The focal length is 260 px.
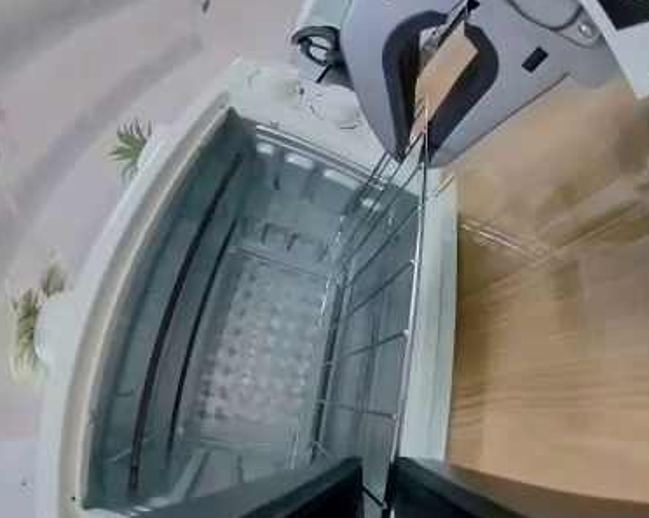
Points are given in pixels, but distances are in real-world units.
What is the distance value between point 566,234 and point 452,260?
93 mm

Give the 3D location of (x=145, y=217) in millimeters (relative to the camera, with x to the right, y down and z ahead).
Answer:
(-116, -32, 166)

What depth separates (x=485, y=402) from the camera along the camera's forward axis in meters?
0.14

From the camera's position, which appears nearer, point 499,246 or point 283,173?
point 499,246

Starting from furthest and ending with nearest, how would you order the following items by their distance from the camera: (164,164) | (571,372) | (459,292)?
(459,292), (164,164), (571,372)

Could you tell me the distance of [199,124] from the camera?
206mm

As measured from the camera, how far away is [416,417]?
15.5 centimetres

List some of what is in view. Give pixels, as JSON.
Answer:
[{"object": "thin wire rack", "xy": [393, 283]}]

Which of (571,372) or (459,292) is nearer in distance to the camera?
(571,372)

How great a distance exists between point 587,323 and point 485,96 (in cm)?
12.8

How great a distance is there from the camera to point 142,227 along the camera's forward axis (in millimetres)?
163

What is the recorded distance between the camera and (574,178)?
148 millimetres

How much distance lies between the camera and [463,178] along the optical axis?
0.30 m

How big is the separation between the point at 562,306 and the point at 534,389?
0.06 metres

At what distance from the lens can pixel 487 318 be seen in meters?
0.17

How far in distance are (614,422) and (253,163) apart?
13.42 inches

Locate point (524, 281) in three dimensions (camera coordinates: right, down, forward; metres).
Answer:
(0.141, 0.009, 0.155)

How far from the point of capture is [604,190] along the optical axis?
12.0 centimetres
